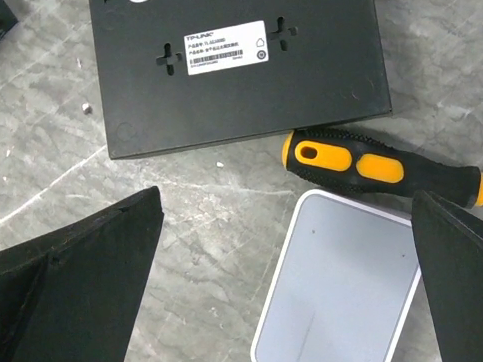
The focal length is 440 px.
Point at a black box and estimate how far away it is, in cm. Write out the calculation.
Location: (240, 54)
Edge pixels: (97, 61), (375, 15)
Apparent size = √((375 - 97)² + (61 - 15)²) = 282 px
Real size ≈ 15.6 cm
Distance from the camera = focal length · real size / apparent size = 440 · 15.6 / 282 = 24.3 cm
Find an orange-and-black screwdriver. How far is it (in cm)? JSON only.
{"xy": [337, 158], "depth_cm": 21.2}
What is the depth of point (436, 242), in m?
0.122
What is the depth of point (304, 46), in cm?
22.0
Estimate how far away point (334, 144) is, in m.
0.214
